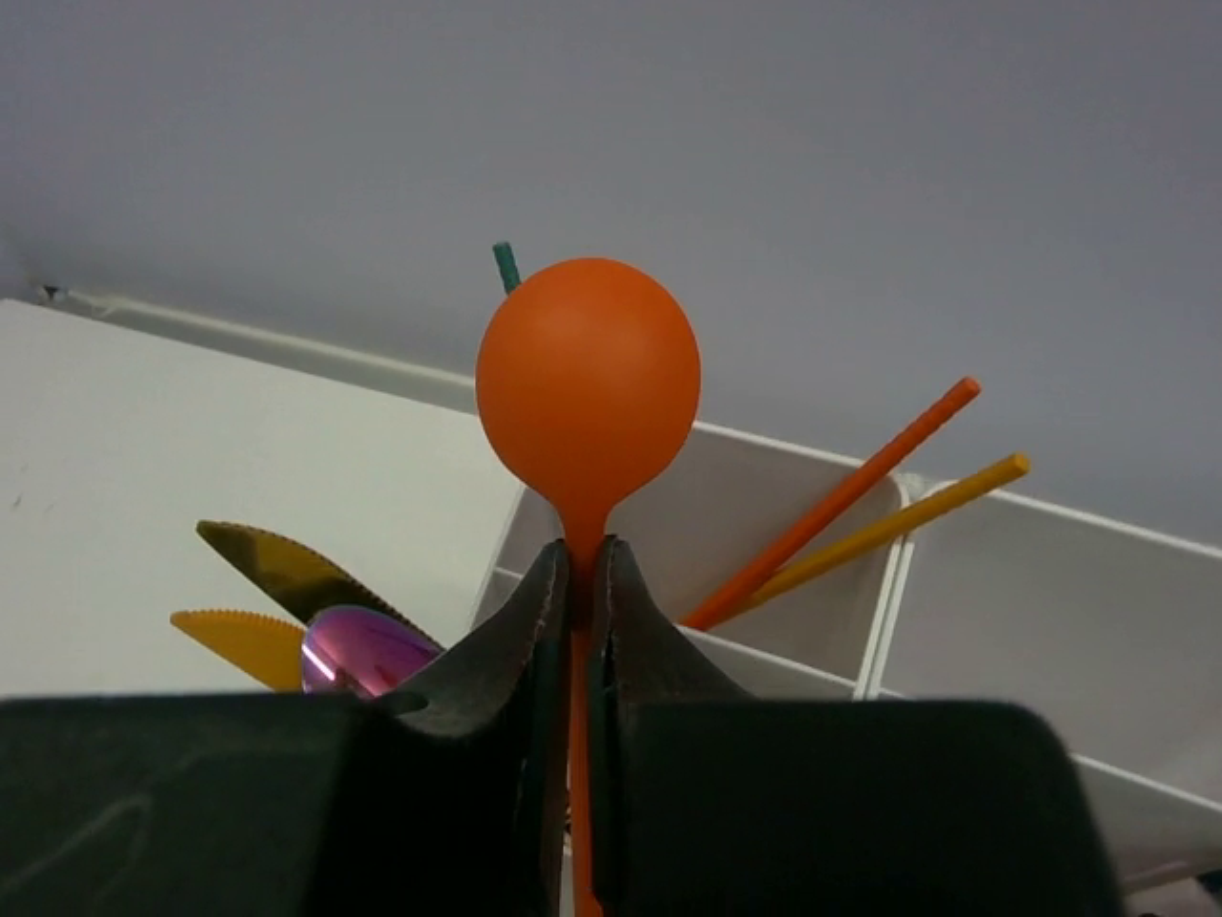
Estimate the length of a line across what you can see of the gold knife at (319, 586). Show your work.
Real span ≈ 1.4 cm
Opposite edges: (296, 619), (335, 565)
Span in pixels = √((335 - 296)² + (619 - 565)²) = 67 px
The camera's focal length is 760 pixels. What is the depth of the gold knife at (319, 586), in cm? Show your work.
Depth = focal length × real span / span in pixels = 760 × 1.4 / 67 = 15.9 cm
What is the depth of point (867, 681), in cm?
16.4
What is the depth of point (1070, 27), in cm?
23.0
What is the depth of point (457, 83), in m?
0.321
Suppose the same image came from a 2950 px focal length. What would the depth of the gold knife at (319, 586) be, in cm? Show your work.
Depth = focal length × real span / span in pixels = 2950 × 1.4 / 67 = 61.6 cm
